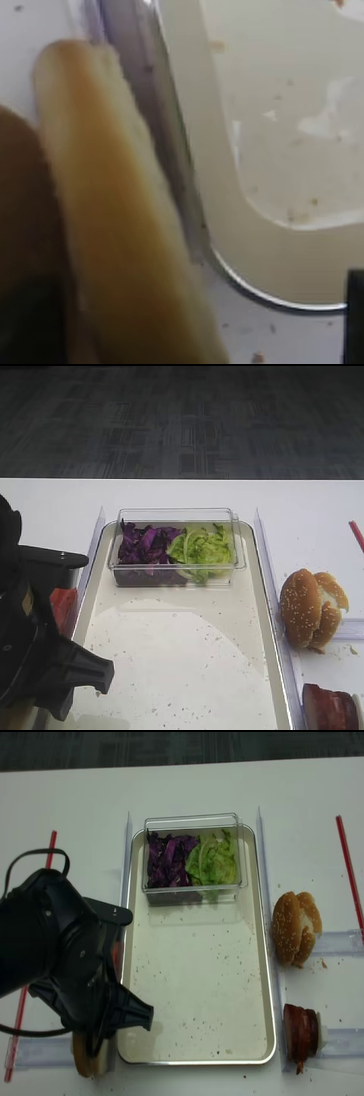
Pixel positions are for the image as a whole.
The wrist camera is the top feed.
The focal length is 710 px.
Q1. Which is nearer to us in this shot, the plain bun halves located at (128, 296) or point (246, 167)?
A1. The plain bun halves located at (128, 296) is nearer.

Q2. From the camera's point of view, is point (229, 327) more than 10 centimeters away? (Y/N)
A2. Y.

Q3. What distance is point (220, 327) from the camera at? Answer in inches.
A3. About 8.1 inches.

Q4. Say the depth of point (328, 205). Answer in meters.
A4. Roughly 0.186 meters from the viewpoint.

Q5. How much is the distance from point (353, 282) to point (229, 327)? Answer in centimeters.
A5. Estimated: 9.7 centimeters.

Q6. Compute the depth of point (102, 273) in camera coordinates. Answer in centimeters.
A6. Approximately 9.4 centimeters.

